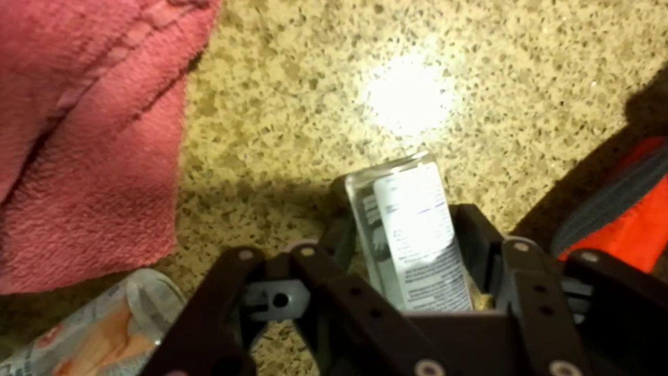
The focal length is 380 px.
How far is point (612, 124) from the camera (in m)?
0.177
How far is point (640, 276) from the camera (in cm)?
11.0
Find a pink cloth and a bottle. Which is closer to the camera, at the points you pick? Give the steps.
Pink cloth: pixel (96, 54), depth ≈ 11.8 cm
Bottle: pixel (411, 252), depth ≈ 13.8 cm
Comparison: 11.8 < 13.8
Closer to the camera: pink cloth
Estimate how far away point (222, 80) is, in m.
0.155
